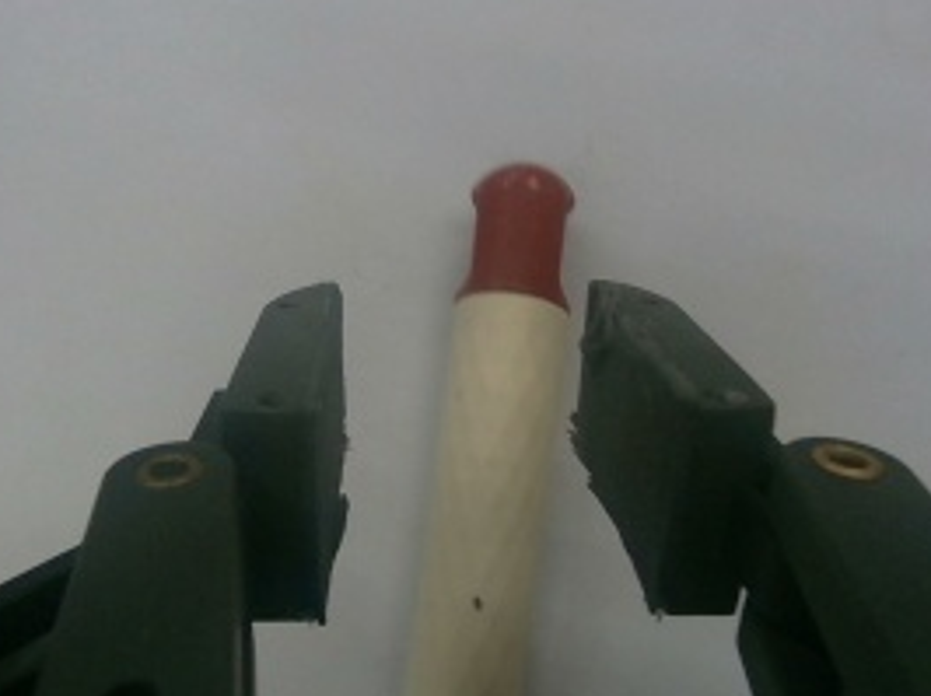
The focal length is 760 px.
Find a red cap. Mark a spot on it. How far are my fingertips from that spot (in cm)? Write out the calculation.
Where the fingertips would meet: at (468, 397), depth ≈ 11.2 cm
Red cap: at (519, 232), depth ≈ 14.9 cm
Forward = object depth - fingertip depth = 14.9 - 11.2 = 3.7 cm
Right of the fingertips ≈ 1.3 cm
Down from the fingertips ≈ -3.0 cm
Total distance = √(forward² + right² + down²) = √(3.7² + 1.3² + (-3.0)²) = 4.9 cm
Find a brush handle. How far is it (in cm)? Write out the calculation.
Location: (491, 473)
Edge pixels: (440, 465), (551, 479)
Apparent span = √((551 - 440)² + (479 - 465)²) = 112 px
Actual span ≈ 2.1 cm
Depth = focal length × actual span / apparent span = 760 × 2.1 / 112 = 14.2 cm
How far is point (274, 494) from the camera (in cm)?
7.8
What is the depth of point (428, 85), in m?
0.183
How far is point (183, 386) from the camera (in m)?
0.168
